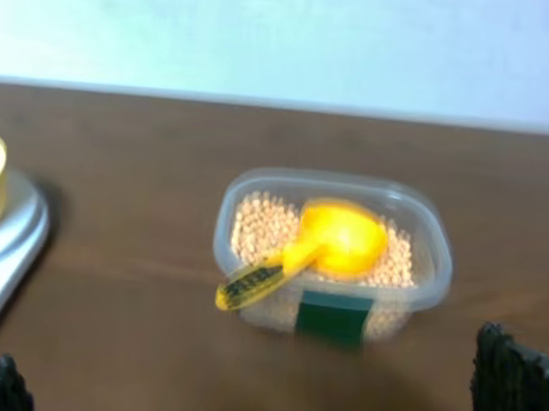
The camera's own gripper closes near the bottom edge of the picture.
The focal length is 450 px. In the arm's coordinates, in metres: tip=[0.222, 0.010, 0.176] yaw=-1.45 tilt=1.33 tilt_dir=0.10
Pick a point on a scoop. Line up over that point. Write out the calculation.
Scoop: pixel (338, 244)
Where the gripper would land: below the image
Gap right in the image: about 0.080 m
Gap up in the image: about 0.189 m
Image right, in the arm's axes = (cos(yaw), sin(yaw)) = (cos(-1.45), sin(-1.45)) = (0.121, -0.993)
Image up, in the arm's axes = (-sin(yaw), cos(yaw)) = (0.993, 0.121)
Move = gap right * image right + gap up * image up = 0.080 * (0.121, -0.993) + 0.189 * (0.993, 0.121) = (0.197, -0.057) m
New position = tip + move = (0.222, 0.010) + (0.197, -0.057) = (0.419, -0.047) m
Distance to move = sqrt(0.197^2 + (-0.057)^2) = 0.205 m
Lined up to begin with (within 0.02 m)? 0.205 >= 0.02, so no
